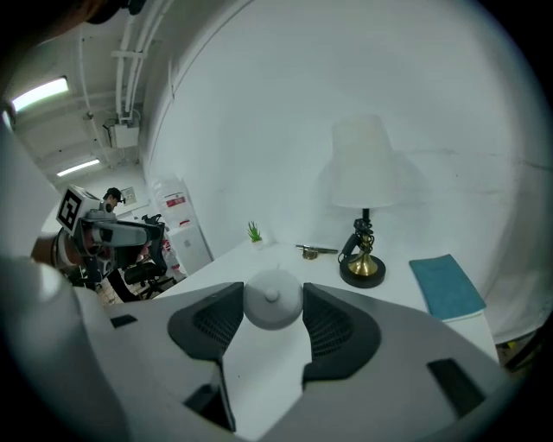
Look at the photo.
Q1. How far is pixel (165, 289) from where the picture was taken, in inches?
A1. 60.7 in, roughly.

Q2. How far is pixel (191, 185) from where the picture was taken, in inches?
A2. 40.8 in, roughly.

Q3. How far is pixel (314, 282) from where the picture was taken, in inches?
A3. 13.5 in, roughly.

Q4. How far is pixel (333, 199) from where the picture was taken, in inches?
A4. 11.1 in, roughly.

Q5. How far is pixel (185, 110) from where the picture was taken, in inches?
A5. 30.7 in, roughly.

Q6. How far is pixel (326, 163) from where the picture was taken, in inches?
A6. 15.3 in, roughly.

